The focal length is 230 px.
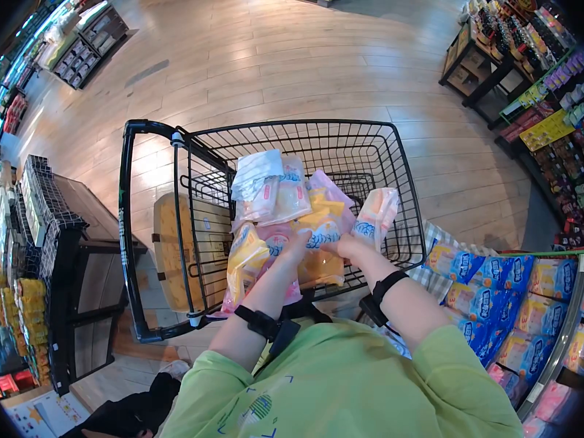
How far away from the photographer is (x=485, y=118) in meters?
1.695

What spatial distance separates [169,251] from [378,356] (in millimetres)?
595

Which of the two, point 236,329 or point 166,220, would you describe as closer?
point 236,329

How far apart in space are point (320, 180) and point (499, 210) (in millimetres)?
2066

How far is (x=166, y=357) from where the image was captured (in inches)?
55.08

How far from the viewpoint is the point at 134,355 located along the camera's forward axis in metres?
1.424

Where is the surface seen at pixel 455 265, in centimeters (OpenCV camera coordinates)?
(81.4, 22.7, 88.8)

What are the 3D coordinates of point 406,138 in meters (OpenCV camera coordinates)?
(0.887, -0.626, 1.504)

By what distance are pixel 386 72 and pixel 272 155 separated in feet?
6.001

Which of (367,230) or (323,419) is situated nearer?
(323,419)

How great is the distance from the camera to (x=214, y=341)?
32.1 centimetres

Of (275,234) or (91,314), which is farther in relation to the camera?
(91,314)

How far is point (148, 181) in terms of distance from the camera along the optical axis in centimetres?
158.4

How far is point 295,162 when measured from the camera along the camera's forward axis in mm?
658

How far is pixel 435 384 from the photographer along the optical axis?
0.584 ft

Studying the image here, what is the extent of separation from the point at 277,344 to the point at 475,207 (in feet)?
6.147

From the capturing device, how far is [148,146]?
1.499 meters

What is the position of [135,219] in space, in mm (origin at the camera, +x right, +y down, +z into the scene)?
(-1382, 3, 1638)

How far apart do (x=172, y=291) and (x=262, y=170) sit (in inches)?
16.68

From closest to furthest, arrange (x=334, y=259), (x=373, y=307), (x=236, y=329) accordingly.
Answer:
(x=236, y=329) → (x=373, y=307) → (x=334, y=259)

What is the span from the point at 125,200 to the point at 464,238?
201.3 centimetres

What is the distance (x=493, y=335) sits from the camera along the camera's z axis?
0.569 meters

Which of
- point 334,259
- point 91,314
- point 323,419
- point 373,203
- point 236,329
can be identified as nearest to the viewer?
point 323,419
